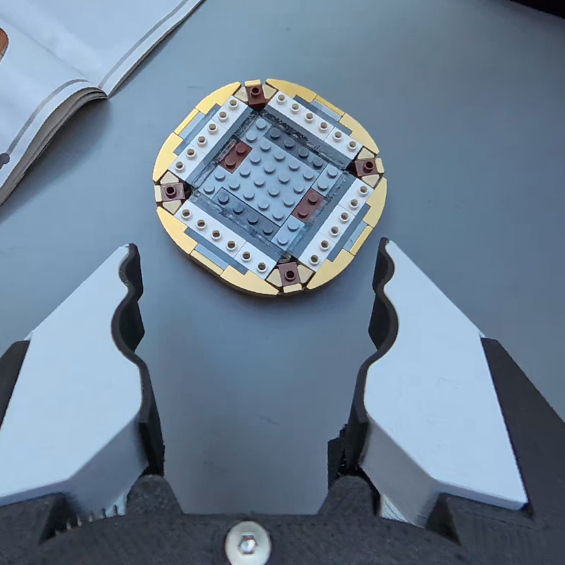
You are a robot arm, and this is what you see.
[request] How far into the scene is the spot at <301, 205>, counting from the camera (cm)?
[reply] I'd estimate 17.4 centimetres.
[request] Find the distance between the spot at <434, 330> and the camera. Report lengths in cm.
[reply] About 9.3 centimetres from the camera.
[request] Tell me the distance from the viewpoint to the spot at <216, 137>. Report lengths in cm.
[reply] Around 17.5 centimetres.
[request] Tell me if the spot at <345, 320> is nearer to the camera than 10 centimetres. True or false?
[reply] false
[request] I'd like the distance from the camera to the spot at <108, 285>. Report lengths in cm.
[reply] The spot at <108, 285> sits about 10.4 centimetres away.
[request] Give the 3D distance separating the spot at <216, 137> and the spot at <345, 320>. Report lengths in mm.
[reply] My estimate is 103 millimetres.
